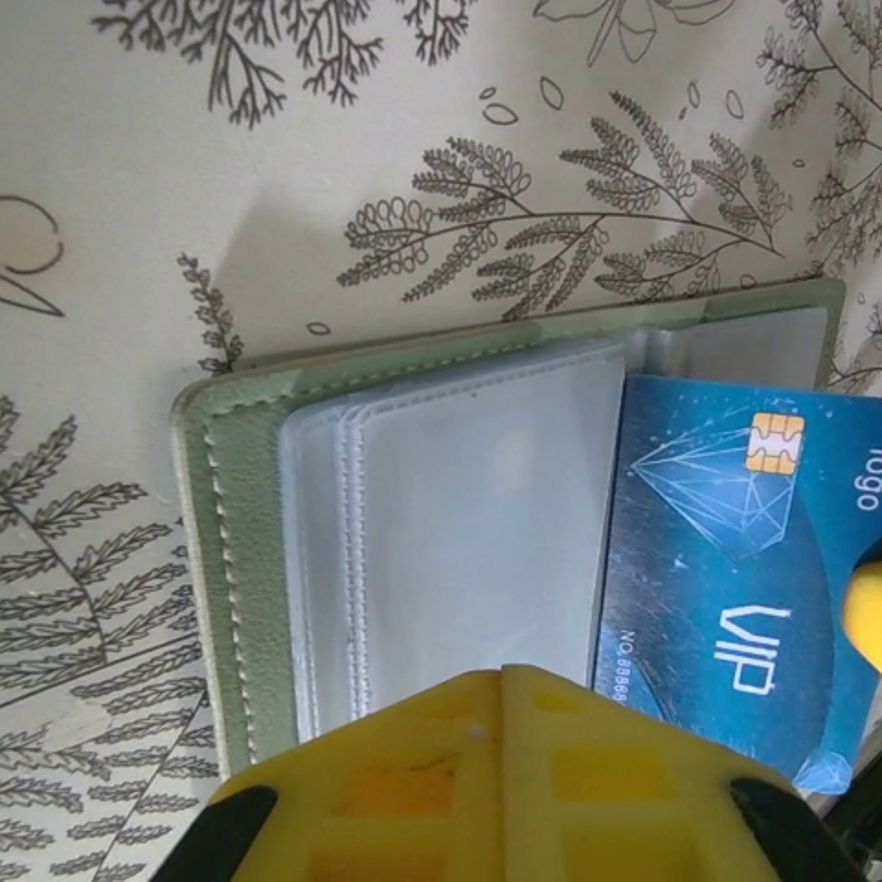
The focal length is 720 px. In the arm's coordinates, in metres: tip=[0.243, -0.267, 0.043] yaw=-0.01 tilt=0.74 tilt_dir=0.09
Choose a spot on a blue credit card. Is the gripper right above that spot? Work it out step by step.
Blue credit card: at (741, 533)
Going straight down, the gripper lands at: (406, 630)
Error right in the image ≈ 0.060 m
Error up in the image ≈ 0.003 m
Image right, in the arm's axes = (cos(yaw), sin(yaw)) = (cos(-0.01), sin(-0.01)) = (1.000, -0.010)
Image up, in the arm's axes = (-sin(yaw), cos(yaw)) = (0.010, 1.000)
Move = error right * image right + error up * image up = 0.060 * (1.000, -0.010) + 0.003 * (0.010, 1.000) = (0.060, 0.002) m
Target = tip + move = (0.243, -0.267) + (0.060, 0.002) = (0.303, -0.265) m
Length of the move = sqrt(0.060^2 + 0.002^2) = 0.060 m
Lined up (within 0.02 m)? 0.060 >= 0.02, so no
